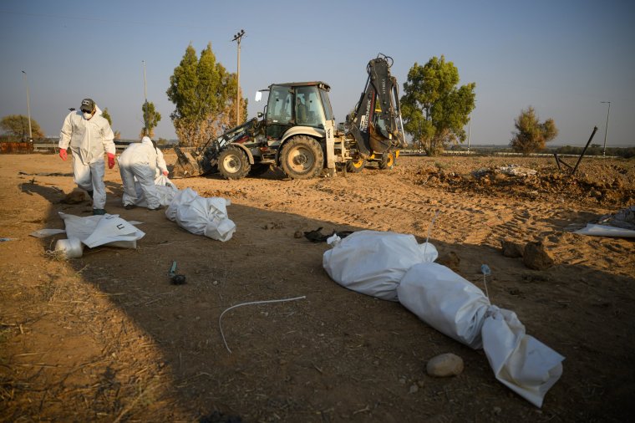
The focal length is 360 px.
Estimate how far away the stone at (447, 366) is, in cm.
209.8
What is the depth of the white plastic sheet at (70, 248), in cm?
367.6
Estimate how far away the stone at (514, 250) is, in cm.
421.1
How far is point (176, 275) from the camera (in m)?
3.260
